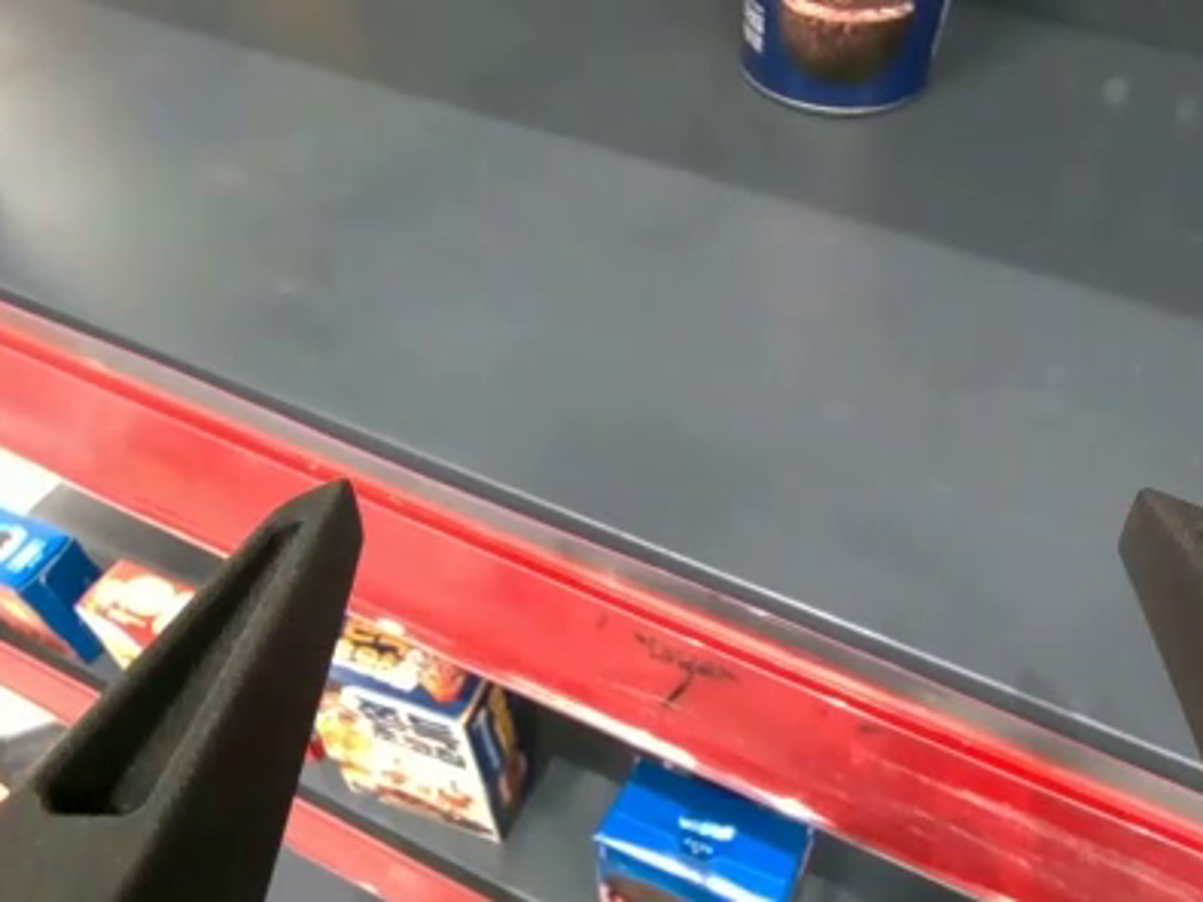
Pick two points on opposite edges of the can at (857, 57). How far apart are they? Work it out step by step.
True size ≈ 6.9 cm
Endpoints: (744, 57), (930, 57)
Size in pixels = 930 - 744 = 186 px
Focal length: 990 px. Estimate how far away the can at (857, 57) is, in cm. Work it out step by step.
Distance = focal length * true size / size in pixels = 990 * 6.9 / 186 = 36.7 cm
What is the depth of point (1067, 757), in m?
0.224
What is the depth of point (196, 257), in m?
0.306
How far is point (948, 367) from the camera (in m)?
0.294
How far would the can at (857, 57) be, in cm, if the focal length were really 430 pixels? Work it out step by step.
Distance = focal length * true size / size in pixels = 430 * 6.9 / 186 = 16.0 cm
